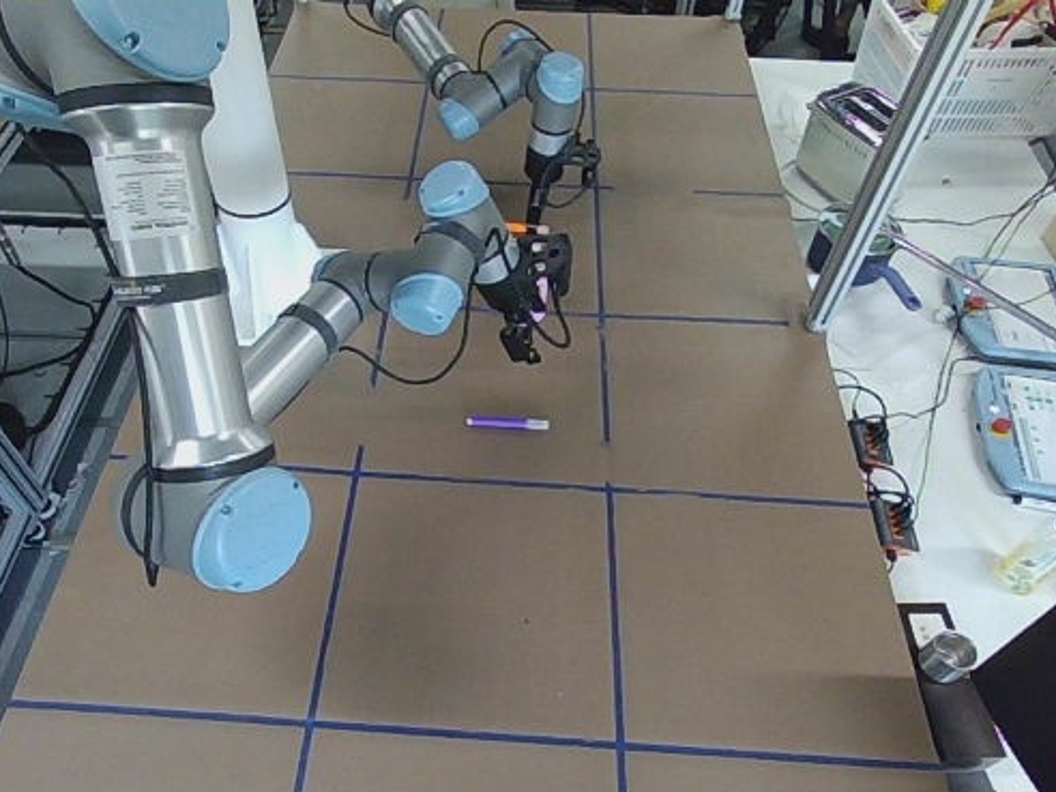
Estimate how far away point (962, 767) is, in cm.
106.0
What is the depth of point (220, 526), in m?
0.67
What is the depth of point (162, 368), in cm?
66.0
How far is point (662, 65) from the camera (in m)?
1.99
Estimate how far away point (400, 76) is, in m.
1.95
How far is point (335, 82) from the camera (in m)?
1.95
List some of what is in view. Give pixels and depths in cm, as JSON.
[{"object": "silver toaster", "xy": [842, 129], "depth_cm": 173.9}, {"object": "small plastic bottle", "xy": [1022, 567], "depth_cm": 121.1}, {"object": "blue pot with lid", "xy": [876, 267], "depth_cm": 160.5}, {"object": "white plastic crate", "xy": [1033, 69], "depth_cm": 185.6}, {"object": "orange black connector strip", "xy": [893, 514], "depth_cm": 128.8}, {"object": "aluminium frame post", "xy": [964, 33], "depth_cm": 101.0}]
